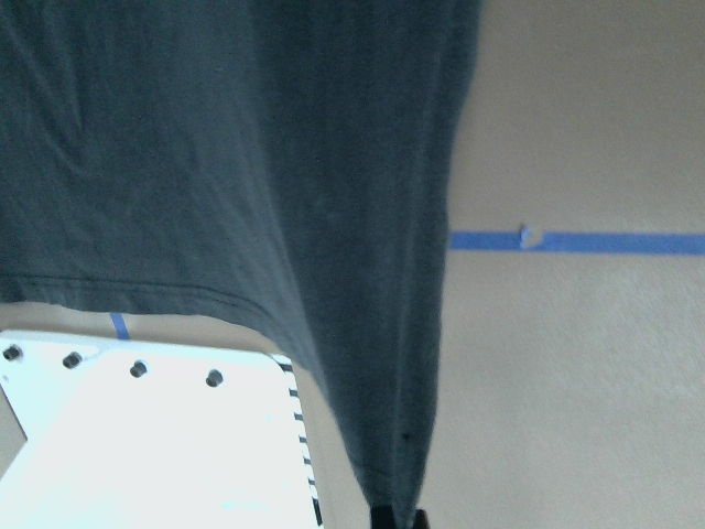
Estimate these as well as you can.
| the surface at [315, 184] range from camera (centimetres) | 24.7 |
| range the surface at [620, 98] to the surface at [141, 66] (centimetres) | 22.2 |
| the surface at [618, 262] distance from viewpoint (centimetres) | 22.8 |
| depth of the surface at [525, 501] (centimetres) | 30.5 |
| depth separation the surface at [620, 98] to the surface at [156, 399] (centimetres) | 15.3 |
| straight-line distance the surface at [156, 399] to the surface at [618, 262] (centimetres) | 30.0 |
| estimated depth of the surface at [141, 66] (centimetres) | 25.6 |
